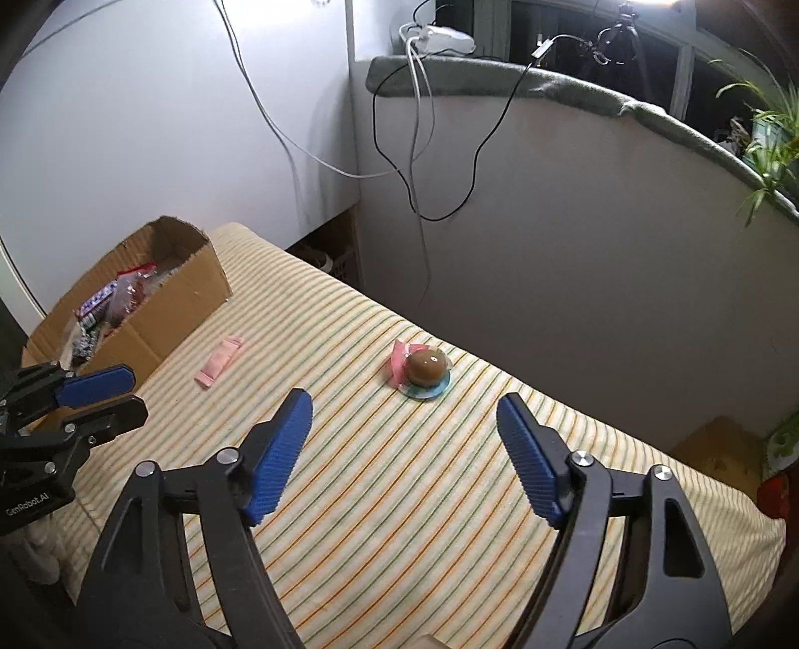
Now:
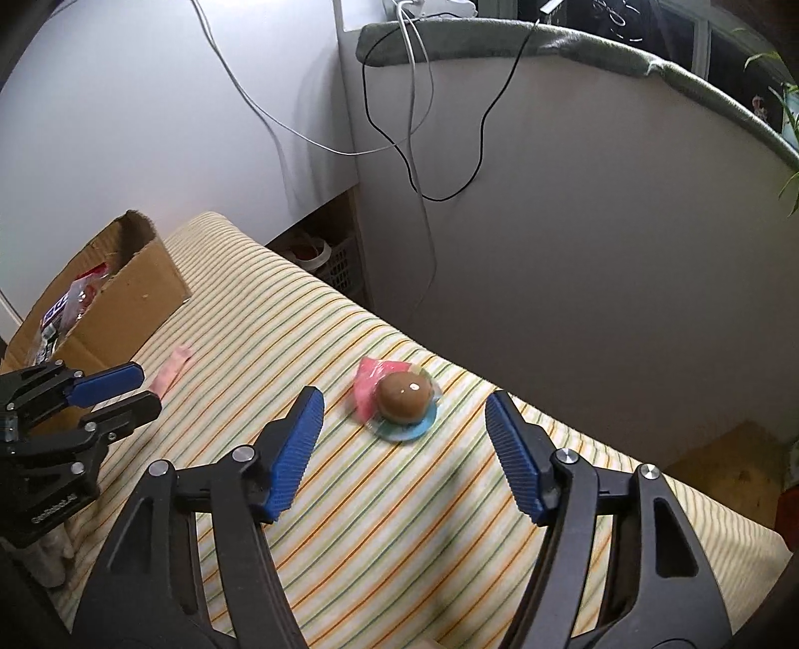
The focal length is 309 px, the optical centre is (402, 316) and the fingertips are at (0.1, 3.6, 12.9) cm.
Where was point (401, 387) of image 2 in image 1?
[425, 359]
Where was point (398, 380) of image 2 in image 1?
[421, 355]
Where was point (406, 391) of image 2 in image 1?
[428, 361]
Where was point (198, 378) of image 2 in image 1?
[251, 361]
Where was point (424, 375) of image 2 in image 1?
[440, 352]
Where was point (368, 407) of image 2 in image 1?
[400, 374]
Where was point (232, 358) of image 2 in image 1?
[283, 345]
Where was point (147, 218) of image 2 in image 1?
[189, 224]
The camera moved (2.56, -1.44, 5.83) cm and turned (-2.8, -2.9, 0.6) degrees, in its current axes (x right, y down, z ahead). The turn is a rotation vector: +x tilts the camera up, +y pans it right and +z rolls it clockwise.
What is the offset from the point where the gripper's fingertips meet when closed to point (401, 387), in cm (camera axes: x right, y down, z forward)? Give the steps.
Match in image 1: (425, 359)
Lens distortion: small
Without the rotation = (425, 359) rotated by (2.8, 2.9, -0.6) degrees = (441, 344)
Disparity in y = 344 - 387 = -43 px
Pixels from centre = 344 - 316 = 28 px
Depth = (focal length × move down - pixels from centre × move ahead) / disparity = (309 × (-1.44) - 28 × 5.83) / (-43) = (-444.96 - 163.24) / (-43) = -608.2 / (-43) = 14.1 cm
Right of the camera = (x - centre x) × depth / focal length = (401 - 402) × 14.1 / 309 = 0.0 cm
Down from the camera = (y - centre y) × depth / focal length = (387 - 316) × 14.1 / 309 = 3.2 cm
Offset = (right, down, depth) - fingertips = (0.0, 3.2, 14.1) - (0.1, 3.6, 12.9) = (-0.1, -0.4, 1.2) cm
Would the fingertips close on that exact spot? maybe
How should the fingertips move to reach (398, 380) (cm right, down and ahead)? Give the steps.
Match in image 1: (421, 355)
Lens distortion: small
Without the rotation = (421, 355) rotated by (2.8, 2.9, -0.6) degrees = (437, 340)
Disparity in y = 340 - 380 = -40 px
Pixels from centre = 340 - 316 = 24 px
Depth = (focal length × move down - pixels from centre × move ahead) / disparity = (309 × (-1.44) - 24 × 5.83) / (-40) = (-444.96 - 139.92) / (-40) = -584.88 / (-40) = 14.6 cm
Right of the camera = (x - centre x) × depth / focal length = (398 - 402) × 14.6 / 309 = -0.2 cm
Down from the camera = (y - centre y) × depth / focal length = (380 - 316) × 14.6 / 309 = 3.0 cm
Offset = (right, down, depth) - fingertips = (-0.2, 3.0, 14.6) - (0.1, 3.6, 12.9) = (-0.3, -0.6, 1.7) cm
Would the fingertips close on that exact spot? no
